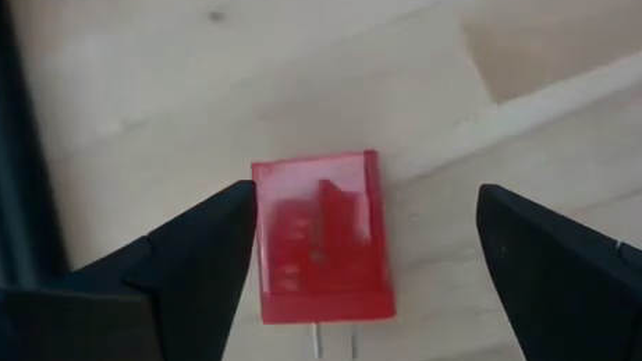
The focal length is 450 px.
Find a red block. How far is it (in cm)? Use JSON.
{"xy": [326, 285], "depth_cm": 15.3}
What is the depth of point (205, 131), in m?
0.193
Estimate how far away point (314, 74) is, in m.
0.187
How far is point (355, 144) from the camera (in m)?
0.180
